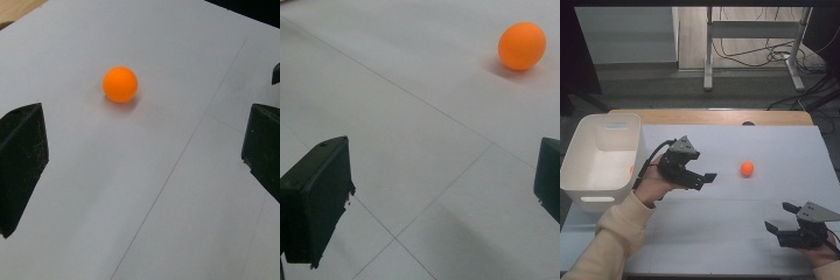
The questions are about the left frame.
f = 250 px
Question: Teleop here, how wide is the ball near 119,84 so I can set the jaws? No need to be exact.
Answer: ~4 cm

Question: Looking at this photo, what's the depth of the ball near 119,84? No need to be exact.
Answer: ~27 cm

